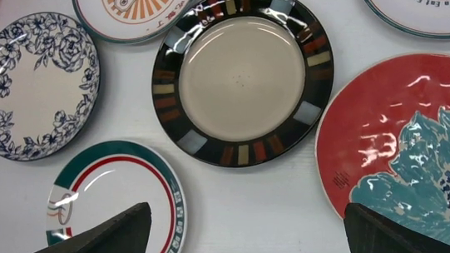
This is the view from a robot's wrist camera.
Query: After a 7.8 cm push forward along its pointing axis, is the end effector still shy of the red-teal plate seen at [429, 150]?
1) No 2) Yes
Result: 2) Yes
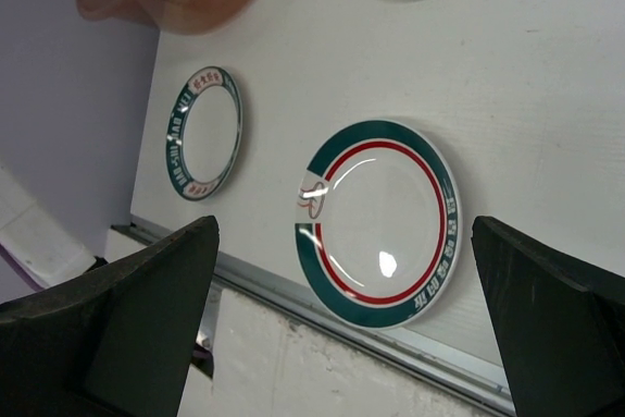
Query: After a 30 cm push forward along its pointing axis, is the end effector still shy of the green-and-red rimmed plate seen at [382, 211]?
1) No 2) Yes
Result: 1) No
